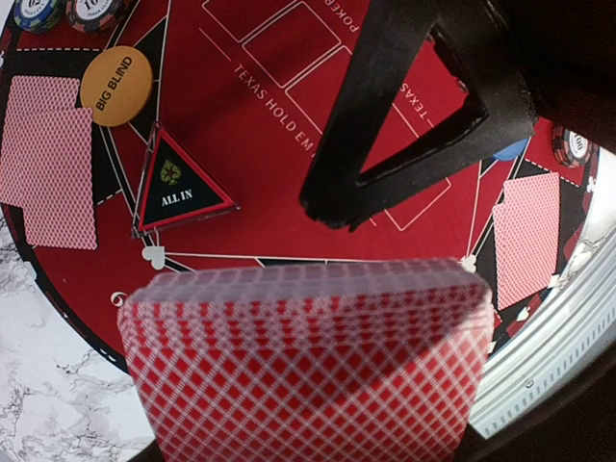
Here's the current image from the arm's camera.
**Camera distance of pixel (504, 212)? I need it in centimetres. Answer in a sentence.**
The z-distance from the camera to pixel (504, 212) is 20.7cm.

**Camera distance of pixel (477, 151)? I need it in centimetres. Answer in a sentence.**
The z-distance from the camera to pixel (477, 151) is 8.5cm.

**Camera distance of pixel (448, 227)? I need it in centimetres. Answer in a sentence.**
The z-distance from the camera to pixel (448, 227) is 20.4cm.

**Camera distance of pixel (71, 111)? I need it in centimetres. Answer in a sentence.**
The z-distance from the camera to pixel (71, 111) is 14.9cm.

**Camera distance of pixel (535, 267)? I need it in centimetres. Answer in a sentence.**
The z-distance from the camera to pixel (535, 267) is 22.5cm.

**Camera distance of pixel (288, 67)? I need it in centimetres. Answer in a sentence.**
The z-distance from the camera to pixel (288, 67) is 16.5cm.

